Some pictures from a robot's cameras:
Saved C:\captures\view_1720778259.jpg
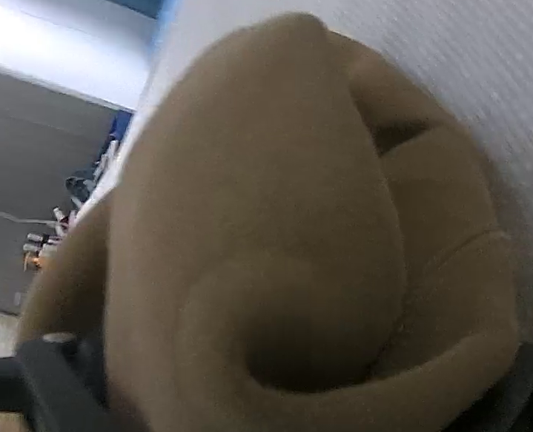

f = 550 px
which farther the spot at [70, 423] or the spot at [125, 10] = The spot at [125, 10].
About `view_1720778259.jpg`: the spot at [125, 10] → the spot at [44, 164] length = 0.89 m.
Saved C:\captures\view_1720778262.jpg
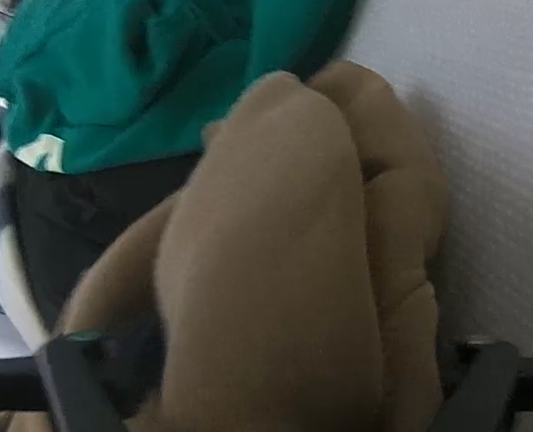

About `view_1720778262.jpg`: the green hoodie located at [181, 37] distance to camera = 0.38 m.
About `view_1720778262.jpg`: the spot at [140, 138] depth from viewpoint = 0.40 m.
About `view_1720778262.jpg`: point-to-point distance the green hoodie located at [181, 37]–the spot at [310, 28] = 0.09 m.
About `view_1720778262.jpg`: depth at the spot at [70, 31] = 0.40 m.
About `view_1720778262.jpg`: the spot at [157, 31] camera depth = 0.37 m.
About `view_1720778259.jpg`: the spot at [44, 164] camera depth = 1.56 m.
